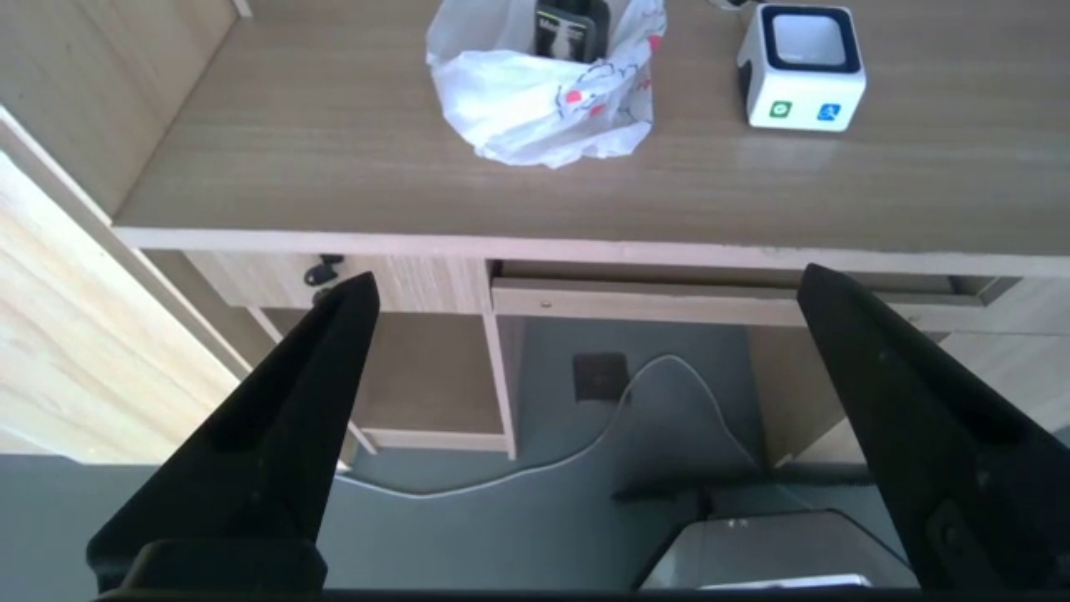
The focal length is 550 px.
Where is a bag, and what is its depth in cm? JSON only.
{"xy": [544, 111], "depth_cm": 47.3}
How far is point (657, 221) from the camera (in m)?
0.481
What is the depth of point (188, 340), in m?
0.618
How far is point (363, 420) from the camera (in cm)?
103.7
